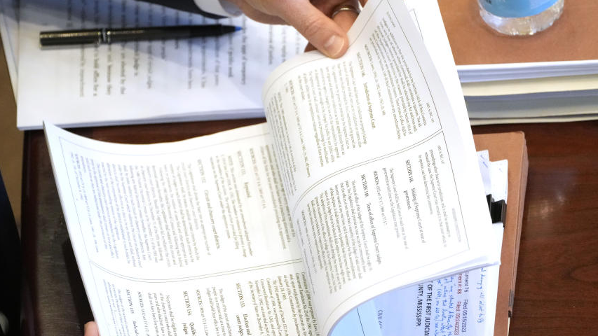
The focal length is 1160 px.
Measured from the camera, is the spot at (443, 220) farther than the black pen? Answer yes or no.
No
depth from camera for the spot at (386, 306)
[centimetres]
About 65.7 centimeters.
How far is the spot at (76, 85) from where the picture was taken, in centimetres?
About 79.5 centimeters.
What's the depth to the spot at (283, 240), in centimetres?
I'd say 68.4 centimeters.
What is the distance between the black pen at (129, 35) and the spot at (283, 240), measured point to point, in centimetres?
~21.4 centimeters
